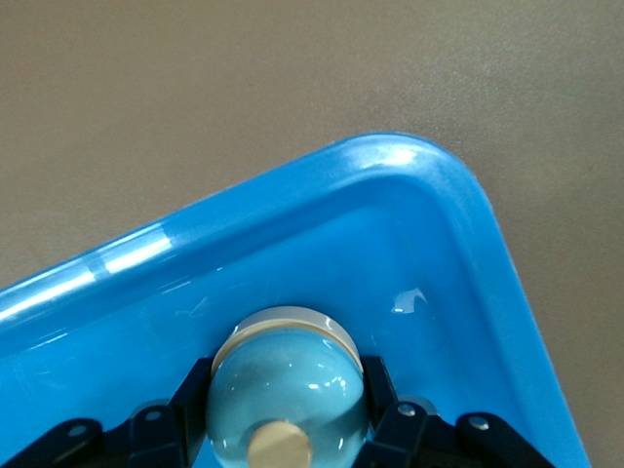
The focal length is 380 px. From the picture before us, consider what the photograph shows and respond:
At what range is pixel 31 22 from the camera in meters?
0.148

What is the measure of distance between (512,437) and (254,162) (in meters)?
0.123

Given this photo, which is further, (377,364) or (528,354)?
(377,364)

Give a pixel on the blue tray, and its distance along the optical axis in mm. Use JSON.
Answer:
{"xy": [292, 185], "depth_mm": 116}

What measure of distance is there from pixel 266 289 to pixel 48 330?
3.50 inches

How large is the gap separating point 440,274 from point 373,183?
0.047 meters

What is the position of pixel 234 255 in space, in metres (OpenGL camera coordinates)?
(-0.031, -0.008, -0.146)

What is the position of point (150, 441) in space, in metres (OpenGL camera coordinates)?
(-0.043, -0.054, -0.099)

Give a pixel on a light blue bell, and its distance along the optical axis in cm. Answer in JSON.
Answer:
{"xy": [291, 336], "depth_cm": 12.8}

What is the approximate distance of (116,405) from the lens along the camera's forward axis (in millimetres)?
159

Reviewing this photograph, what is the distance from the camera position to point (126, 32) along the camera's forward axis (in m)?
0.147

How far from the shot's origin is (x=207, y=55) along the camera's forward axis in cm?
14.7

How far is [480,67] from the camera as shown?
144 mm

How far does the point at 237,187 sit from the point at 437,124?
82 mm

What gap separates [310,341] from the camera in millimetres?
128

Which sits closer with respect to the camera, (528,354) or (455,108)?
(528,354)

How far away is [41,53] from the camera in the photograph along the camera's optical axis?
149 mm

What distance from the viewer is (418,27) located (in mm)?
143
